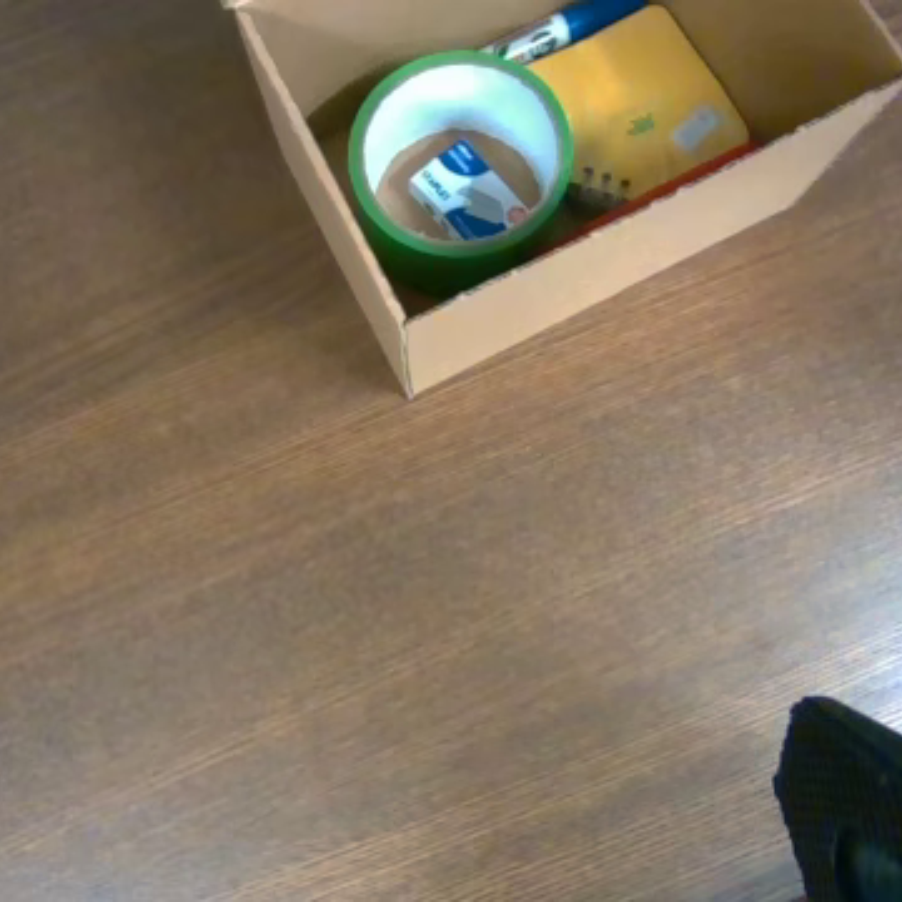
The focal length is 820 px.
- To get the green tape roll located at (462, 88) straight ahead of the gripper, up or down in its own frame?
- Move the gripper up.
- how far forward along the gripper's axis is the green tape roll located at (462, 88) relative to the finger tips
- About 30.7 centimeters along the axis.
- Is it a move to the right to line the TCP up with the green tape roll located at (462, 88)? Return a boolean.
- True
